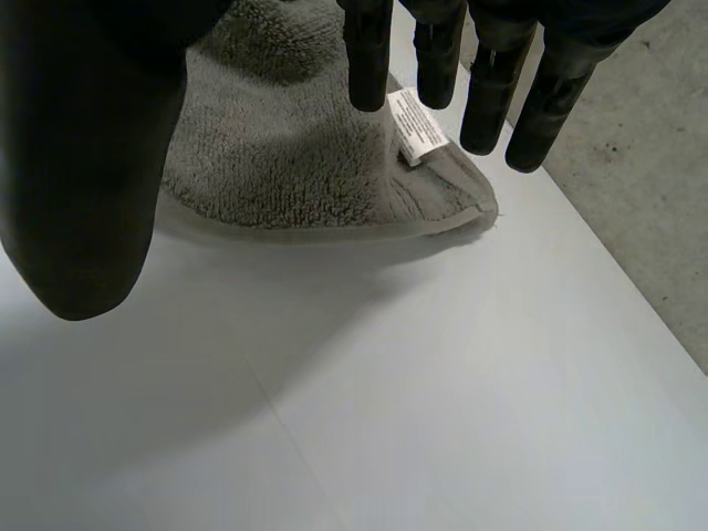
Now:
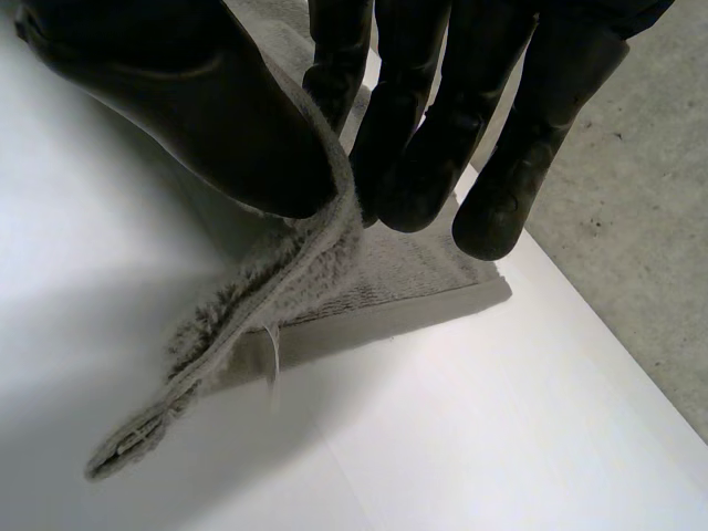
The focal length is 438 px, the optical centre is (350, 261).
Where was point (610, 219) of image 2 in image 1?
[627, 143]
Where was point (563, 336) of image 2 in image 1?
[566, 274]
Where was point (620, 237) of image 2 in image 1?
[637, 163]
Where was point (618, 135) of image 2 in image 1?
[646, 44]
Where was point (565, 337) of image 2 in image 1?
[569, 275]
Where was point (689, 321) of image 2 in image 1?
[704, 254]
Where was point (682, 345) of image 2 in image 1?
[693, 279]
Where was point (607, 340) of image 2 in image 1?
[614, 274]
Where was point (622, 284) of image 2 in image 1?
[635, 215]
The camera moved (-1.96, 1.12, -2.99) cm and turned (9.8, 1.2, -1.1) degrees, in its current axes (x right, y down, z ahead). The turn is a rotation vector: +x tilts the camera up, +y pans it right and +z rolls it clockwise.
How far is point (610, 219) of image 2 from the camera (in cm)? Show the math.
Match in image 1: (627, 143)
Lens distortion: small
Without the rotation = (627, 143) rotated by (-9.8, -1.2, 1.1) degrees = (608, 226)
Disparity in y = 226 − 219 = 7 px, too small to triangulate
Estimated depth ≈ 57.6 cm
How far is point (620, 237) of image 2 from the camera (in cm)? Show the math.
Match in image 1: (637, 163)
Lens distortion: small
Without the rotation = (637, 163) rotated by (-9.8, -1.2, 1.1) degrees = (619, 245)
Disparity in y = 245 − 237 = 8 px, too small to triangulate
Estimated depth ≈ 57.2 cm
